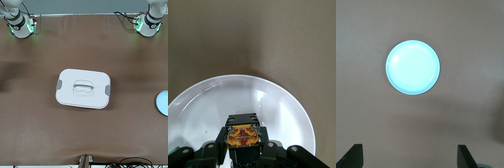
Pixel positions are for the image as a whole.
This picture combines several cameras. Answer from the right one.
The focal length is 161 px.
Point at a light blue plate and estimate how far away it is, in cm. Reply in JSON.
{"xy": [413, 66], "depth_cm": 56.1}
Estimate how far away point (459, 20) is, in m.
0.56
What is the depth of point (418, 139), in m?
0.61
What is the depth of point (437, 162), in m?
0.63
